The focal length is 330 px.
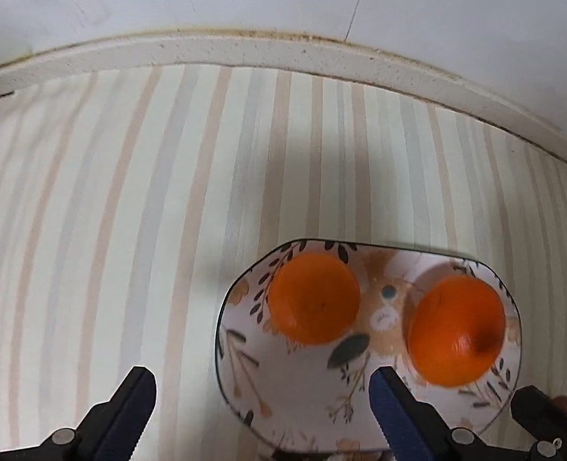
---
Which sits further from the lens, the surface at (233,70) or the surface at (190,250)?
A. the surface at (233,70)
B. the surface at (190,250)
A. the surface at (233,70)
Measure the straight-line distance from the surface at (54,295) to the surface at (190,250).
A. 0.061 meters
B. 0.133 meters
B. 0.133 meters
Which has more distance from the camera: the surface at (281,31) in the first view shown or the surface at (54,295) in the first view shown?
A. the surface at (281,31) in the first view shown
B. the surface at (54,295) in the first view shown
A. the surface at (281,31) in the first view shown
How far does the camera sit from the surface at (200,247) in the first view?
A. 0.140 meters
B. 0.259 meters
B. 0.259 meters
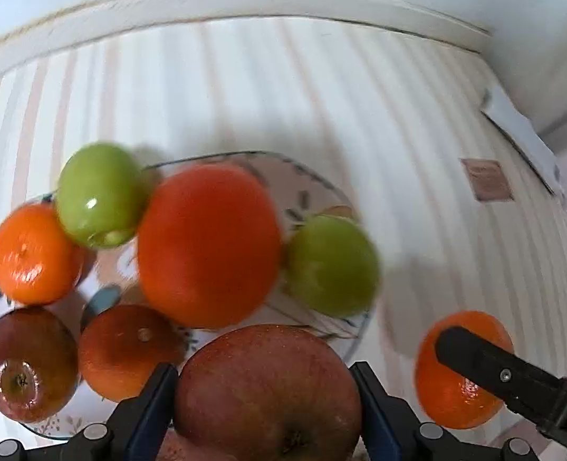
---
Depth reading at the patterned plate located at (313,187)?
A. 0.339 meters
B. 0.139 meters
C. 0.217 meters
C. 0.217 meters
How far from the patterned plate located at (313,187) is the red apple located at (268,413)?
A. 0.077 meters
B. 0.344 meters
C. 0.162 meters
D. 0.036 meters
C. 0.162 meters
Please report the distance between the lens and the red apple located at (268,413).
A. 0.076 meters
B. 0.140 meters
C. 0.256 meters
A. 0.076 meters
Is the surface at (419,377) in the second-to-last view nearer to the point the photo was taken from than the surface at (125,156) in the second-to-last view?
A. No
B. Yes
B. Yes
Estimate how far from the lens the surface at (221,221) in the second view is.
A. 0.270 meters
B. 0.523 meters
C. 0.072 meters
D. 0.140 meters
D. 0.140 meters
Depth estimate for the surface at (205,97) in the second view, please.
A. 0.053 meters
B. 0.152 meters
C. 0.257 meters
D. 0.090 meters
C. 0.257 meters
